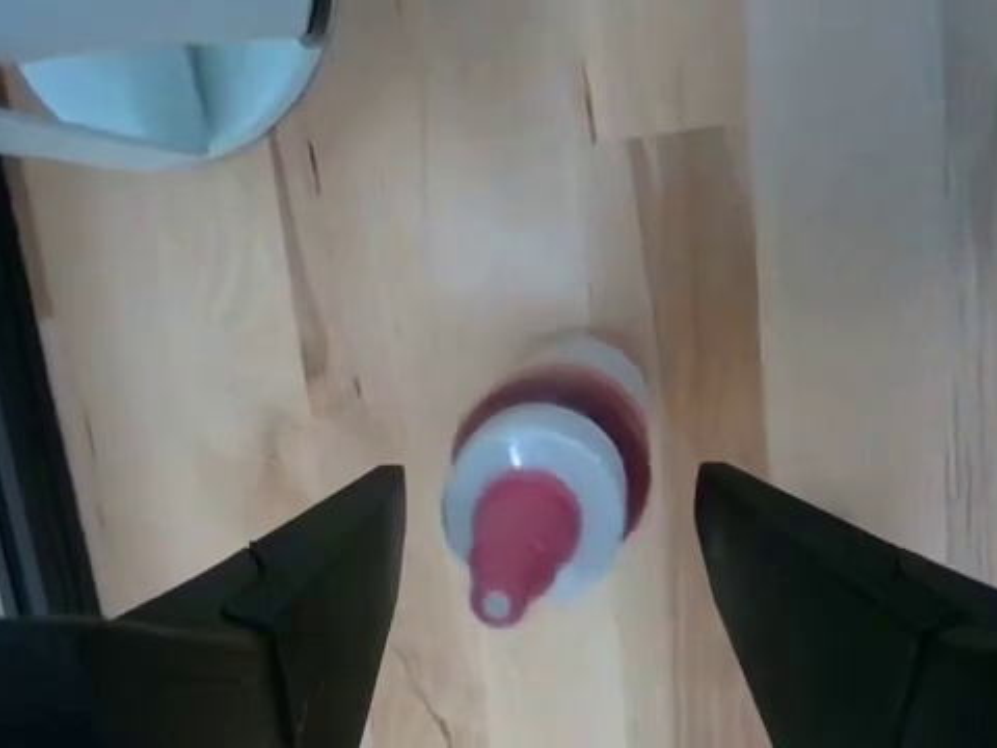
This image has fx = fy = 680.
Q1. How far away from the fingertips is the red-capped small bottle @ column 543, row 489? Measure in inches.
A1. 0.6

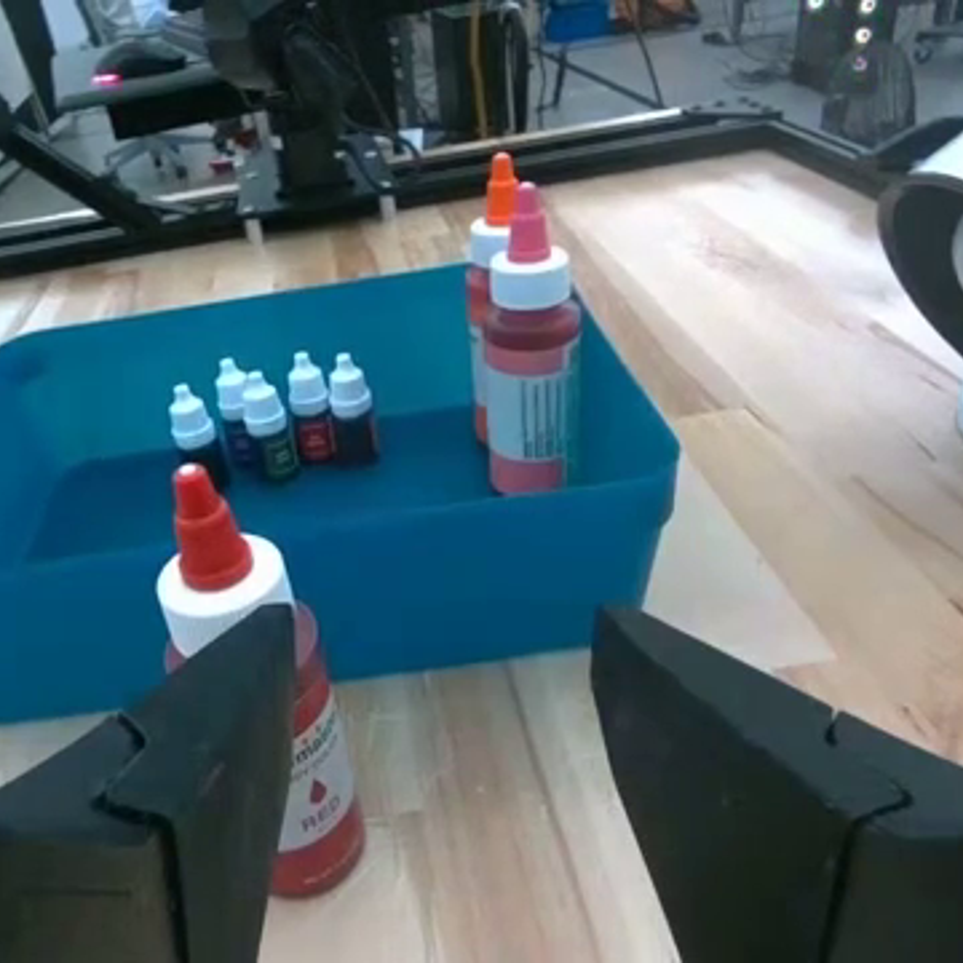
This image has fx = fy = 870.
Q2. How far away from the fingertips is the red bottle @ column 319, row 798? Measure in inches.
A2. 4.5

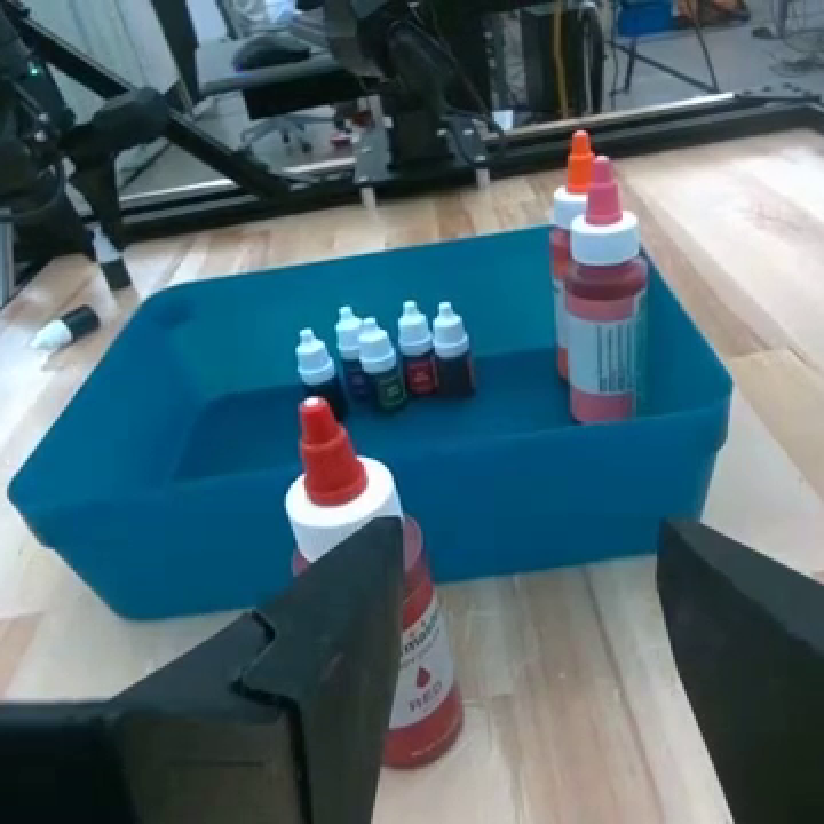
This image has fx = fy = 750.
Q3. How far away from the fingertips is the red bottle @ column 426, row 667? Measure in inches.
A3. 4.4

